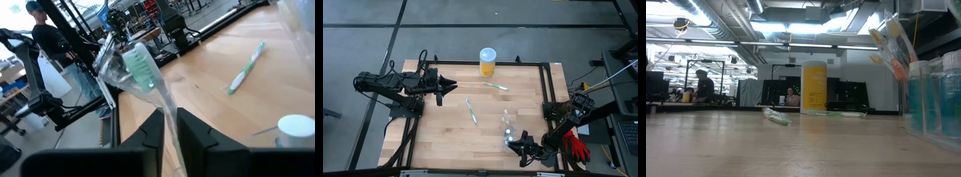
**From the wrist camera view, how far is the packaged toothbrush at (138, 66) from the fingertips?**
4.0 cm

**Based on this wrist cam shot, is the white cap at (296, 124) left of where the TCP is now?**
No

